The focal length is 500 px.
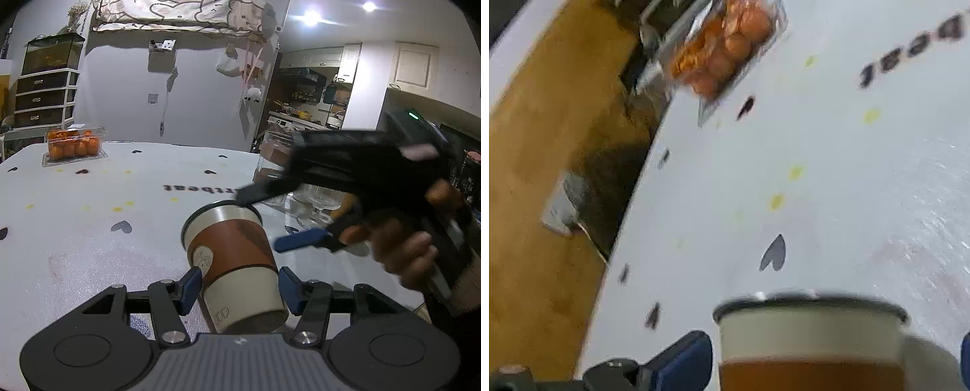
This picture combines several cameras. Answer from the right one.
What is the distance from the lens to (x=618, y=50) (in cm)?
157.1

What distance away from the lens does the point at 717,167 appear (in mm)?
525

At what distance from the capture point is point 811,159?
1.198 feet

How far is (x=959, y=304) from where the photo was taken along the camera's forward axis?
0.643 ft

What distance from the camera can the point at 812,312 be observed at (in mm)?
146

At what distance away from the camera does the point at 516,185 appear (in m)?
1.277

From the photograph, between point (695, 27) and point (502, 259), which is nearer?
point (695, 27)

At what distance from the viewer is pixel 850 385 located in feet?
0.474

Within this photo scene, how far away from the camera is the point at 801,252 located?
1.050 feet

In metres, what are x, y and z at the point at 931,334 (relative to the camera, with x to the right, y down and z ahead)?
(0.088, 0.062, 0.201)

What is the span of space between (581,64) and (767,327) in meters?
1.490

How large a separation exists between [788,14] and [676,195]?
0.260 m

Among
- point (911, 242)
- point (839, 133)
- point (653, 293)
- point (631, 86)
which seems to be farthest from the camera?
point (631, 86)

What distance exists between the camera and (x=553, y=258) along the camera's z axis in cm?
127.5

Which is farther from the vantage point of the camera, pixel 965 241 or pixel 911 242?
pixel 911 242

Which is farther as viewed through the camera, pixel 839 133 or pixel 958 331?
pixel 839 133

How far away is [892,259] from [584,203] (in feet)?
3.640

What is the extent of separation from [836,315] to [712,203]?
351 millimetres

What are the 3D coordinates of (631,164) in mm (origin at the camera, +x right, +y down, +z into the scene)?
(-235, -74, 1164)

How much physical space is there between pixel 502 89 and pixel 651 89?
45.8cm

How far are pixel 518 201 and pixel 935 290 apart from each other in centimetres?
125.6

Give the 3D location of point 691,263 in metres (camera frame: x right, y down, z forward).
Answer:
(-0.037, 0.064, 0.468)

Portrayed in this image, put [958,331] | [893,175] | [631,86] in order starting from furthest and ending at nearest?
[631,86]
[893,175]
[958,331]
